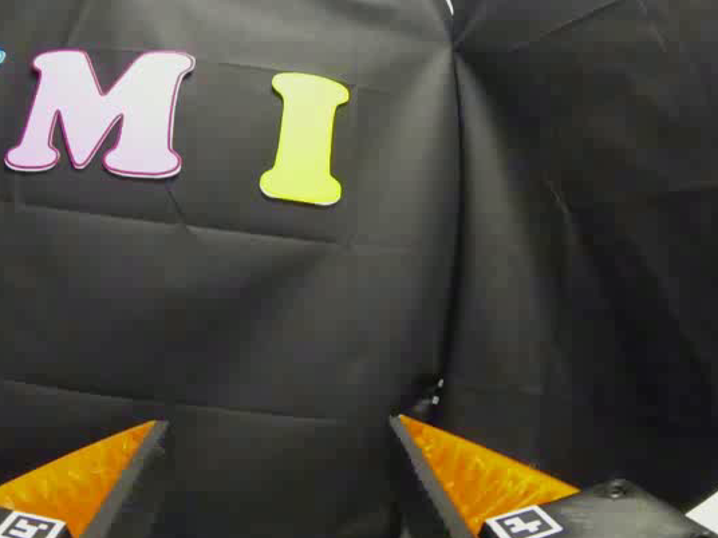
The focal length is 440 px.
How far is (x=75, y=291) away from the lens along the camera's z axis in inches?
25.88

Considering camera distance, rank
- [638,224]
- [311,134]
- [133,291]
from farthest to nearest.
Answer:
[311,134] > [133,291] > [638,224]

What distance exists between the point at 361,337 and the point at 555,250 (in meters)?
0.41

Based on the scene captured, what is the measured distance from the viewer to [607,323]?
2.177 ft

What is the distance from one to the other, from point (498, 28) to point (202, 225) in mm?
818

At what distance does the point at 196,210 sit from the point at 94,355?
0.36 m

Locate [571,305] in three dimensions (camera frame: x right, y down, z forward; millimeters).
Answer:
(387, 80, 730)

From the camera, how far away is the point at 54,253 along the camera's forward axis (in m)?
0.65

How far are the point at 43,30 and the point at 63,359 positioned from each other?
82.8 centimetres

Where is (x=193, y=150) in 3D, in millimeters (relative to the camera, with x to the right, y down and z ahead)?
(-304, -254, 748)

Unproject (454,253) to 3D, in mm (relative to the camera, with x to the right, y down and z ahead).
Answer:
(206, -35, 925)

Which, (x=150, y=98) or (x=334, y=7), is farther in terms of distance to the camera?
(x=334, y=7)

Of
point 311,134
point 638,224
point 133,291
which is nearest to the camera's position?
point 638,224

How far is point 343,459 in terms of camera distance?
0.82 meters

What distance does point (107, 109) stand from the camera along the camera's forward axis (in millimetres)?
692

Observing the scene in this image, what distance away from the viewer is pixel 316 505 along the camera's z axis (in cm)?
79.5

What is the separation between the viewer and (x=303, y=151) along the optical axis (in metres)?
0.82

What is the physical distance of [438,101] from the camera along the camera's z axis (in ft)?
3.08

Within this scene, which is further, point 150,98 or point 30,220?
point 150,98

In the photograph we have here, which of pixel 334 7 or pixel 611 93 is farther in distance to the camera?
pixel 334 7

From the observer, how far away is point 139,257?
704 millimetres

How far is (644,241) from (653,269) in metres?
0.05

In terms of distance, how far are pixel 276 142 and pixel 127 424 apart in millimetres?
680
